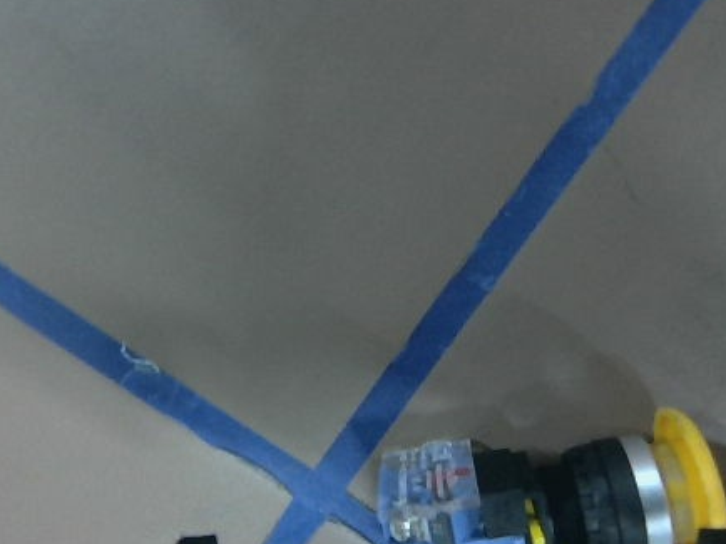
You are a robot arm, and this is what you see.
<question>Range to pixel <355, 37>? A rough figure will do. Tell me briefly.</question>
<answer>About 19 centimeters from the camera.</answer>
<question>Roughly how far is pixel <360, 71> from pixel <91, 387> in the actual scene? A rough figure will do. Answer in a sentence.</question>
<answer>I get 11 centimeters.</answer>
<question>Compute the depth of pixel <350, 203> in camera coordinates. A rough figure will do. Answer in a sentence.</question>
<answer>It's 20 centimeters away.</answer>
<question>Work out how far pixel <624, 69> is from the camera's viewpoint. A rough figure will do. Answer in a sentence.</question>
<answer>That's 19 centimeters.</answer>
<question>Range to pixel <566, 126>? A rough figure will do. Answer in a sentence.</question>
<answer>That's 19 centimeters.</answer>
